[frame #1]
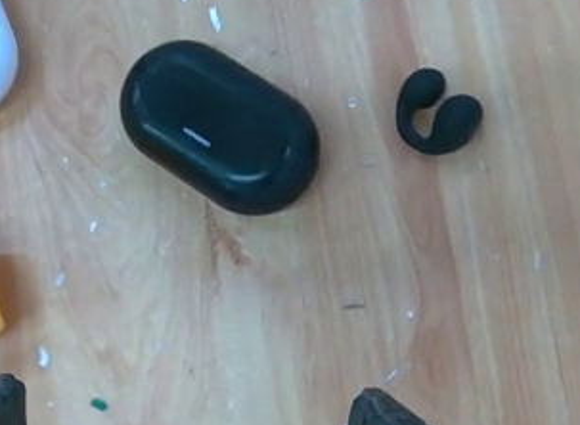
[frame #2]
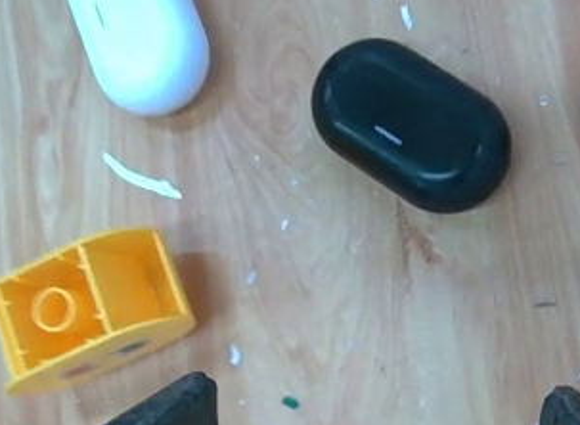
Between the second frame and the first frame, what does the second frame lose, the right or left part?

right

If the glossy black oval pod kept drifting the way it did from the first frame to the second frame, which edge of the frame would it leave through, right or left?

right

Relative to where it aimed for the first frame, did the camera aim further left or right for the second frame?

left

